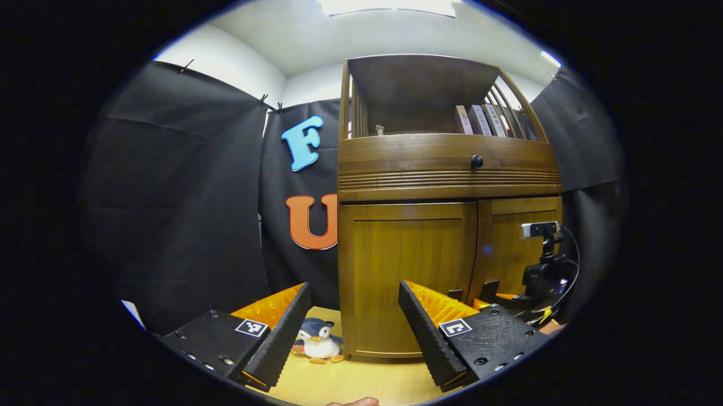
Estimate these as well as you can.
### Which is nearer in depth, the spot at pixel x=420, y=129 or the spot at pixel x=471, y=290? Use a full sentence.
Of the two, the spot at pixel x=420, y=129 and the spot at pixel x=471, y=290, the one nearest the camera is the spot at pixel x=471, y=290.

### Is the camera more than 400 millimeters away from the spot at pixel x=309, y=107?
Yes

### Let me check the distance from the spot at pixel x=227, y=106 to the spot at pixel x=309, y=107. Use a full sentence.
distance from the spot at pixel x=227, y=106 to the spot at pixel x=309, y=107 is roughly 493 millimeters

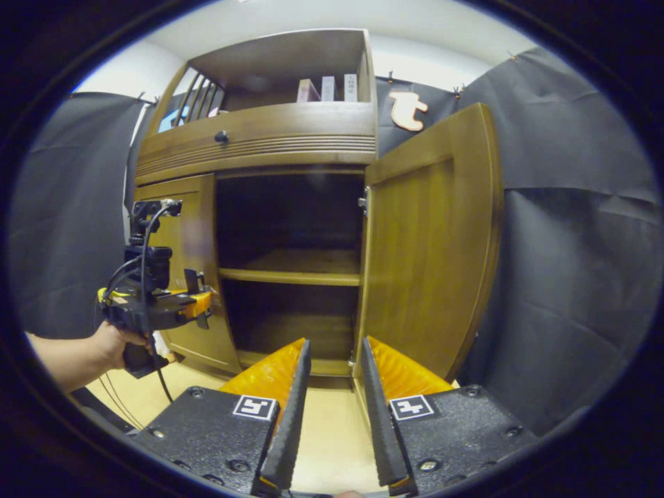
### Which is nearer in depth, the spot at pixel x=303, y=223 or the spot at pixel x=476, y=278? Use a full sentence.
Of the two, the spot at pixel x=303, y=223 and the spot at pixel x=476, y=278, the one nearest the camera is the spot at pixel x=476, y=278.

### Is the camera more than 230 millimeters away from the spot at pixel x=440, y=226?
No

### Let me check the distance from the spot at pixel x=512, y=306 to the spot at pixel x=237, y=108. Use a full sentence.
distance from the spot at pixel x=512, y=306 to the spot at pixel x=237, y=108 is roughly 1328 millimeters

